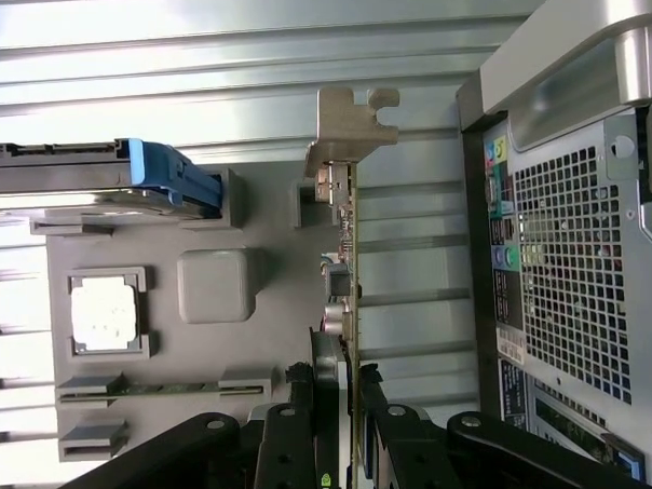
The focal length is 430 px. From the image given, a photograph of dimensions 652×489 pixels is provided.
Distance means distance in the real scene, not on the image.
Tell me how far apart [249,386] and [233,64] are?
9.06 inches

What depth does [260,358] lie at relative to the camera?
1.006 ft

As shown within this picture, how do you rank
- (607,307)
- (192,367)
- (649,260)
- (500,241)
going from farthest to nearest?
1. (192,367)
2. (500,241)
3. (607,307)
4. (649,260)

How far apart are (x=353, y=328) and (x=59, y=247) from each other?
254 mm

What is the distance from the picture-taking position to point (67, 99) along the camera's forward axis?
0.308 metres

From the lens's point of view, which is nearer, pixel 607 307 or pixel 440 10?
pixel 607 307

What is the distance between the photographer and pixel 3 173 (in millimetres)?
153

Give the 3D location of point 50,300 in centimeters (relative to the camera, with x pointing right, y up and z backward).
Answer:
(-19.9, -4.1, -30.0)

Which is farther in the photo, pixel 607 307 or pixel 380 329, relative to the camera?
pixel 380 329

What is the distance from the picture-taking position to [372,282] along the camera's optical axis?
0.315 m

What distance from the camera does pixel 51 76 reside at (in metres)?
0.308

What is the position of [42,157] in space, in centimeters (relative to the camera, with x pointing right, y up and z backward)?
(-10.4, 3.2, -15.4)

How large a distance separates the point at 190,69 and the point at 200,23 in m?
0.035

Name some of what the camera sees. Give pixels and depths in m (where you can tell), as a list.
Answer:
- gpu [350, 246]
- holder tray [268, 202]: 0.306 m
- pale metal end bracket [344, 127]: 0.132 m

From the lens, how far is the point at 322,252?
1.011 ft

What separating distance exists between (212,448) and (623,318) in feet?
0.563

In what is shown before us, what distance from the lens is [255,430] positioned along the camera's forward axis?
104 mm

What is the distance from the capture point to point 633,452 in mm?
174
